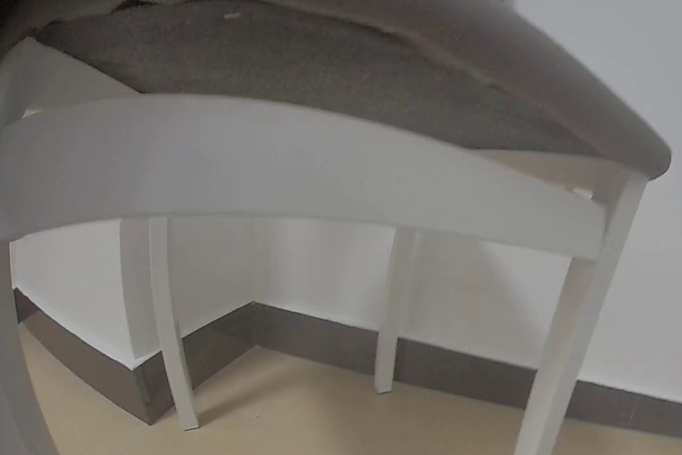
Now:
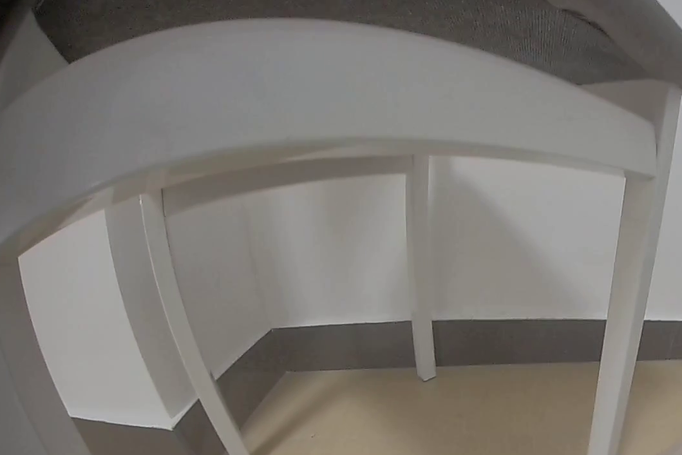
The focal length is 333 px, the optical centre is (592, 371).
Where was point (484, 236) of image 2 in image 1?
[467, 269]
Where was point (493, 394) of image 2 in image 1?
[438, 424]
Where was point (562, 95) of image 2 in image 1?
[480, 176]
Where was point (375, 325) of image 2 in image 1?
[347, 326]
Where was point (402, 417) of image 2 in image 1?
[344, 423]
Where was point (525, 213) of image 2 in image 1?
[511, 257]
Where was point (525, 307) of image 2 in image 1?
[492, 346]
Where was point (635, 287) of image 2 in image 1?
[560, 365]
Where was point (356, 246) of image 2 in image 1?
[347, 248]
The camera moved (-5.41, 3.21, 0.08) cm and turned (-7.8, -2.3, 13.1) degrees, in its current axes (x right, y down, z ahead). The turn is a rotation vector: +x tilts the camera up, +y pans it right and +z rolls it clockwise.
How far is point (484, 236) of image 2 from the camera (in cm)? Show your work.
Match in image 1: (467, 269)
Lens distortion: too large to triangulate
Estimated depth ≈ 52.2 cm
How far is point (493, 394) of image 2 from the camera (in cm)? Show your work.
Match in image 1: (438, 424)
Lens distortion: too large to triangulate
Estimated depth ≈ 55.1 cm
